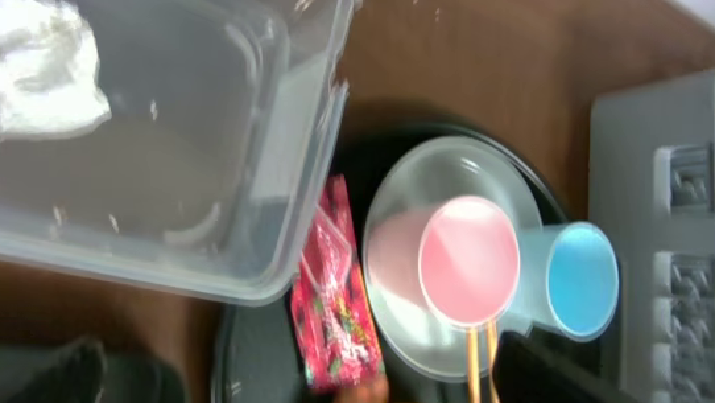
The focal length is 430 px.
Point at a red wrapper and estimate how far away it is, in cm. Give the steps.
Location: (330, 308)
Opposite edges: (292, 292), (362, 277)
Apparent size = √((362 − 292)² + (292 − 277)²) = 72 px
Actual size ≈ 4.9 cm
Depth = focal length × actual size / apparent size = 430 × 4.9 / 72 = 29.3 cm
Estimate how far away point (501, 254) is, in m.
0.273
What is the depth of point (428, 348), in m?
0.339
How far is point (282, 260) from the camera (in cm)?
19.2
